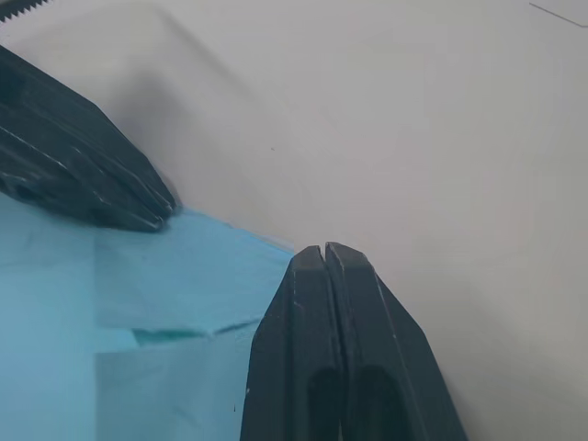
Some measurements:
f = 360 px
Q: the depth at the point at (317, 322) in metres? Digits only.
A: 0.065
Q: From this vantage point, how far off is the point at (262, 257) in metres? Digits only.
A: 0.109
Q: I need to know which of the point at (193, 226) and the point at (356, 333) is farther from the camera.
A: point at (193, 226)
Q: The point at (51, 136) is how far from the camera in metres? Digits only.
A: 0.097
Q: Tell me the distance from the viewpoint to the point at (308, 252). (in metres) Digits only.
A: 0.089
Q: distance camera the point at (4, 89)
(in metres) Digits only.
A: 0.098
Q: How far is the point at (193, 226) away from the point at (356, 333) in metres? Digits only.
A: 0.073
